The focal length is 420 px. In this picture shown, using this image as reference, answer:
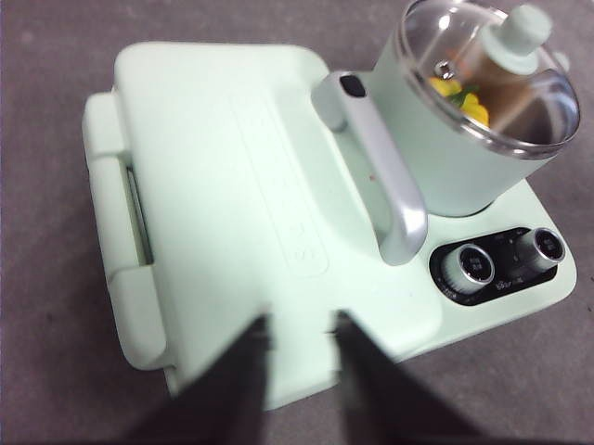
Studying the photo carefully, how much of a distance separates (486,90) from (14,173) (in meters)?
0.37

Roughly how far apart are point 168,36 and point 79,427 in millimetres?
362

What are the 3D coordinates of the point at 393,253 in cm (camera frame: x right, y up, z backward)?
(5.5, -1.9, -26.1)

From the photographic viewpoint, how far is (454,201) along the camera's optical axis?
337 mm

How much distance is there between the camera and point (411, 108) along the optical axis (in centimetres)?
29.8

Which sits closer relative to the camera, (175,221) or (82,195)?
(175,221)

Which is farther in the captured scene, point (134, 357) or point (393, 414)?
point (134, 357)

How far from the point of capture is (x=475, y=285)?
30.8 cm

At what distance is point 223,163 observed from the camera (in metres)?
0.27

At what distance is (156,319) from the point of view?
218mm

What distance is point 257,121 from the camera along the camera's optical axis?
0.29 m

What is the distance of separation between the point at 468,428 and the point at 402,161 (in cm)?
20.3

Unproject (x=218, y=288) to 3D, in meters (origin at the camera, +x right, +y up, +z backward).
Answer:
(-0.046, -0.036, -0.227)

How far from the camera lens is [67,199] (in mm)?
318

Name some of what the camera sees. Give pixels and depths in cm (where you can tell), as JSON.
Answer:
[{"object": "lid", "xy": [445, 32], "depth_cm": 36.1}, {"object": "steamer", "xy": [437, 158], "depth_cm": 30.4}, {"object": "pumpkin", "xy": [461, 97]}]

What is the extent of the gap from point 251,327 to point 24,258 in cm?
24.9

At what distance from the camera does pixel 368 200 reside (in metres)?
0.29

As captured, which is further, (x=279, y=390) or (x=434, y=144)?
(x=434, y=144)
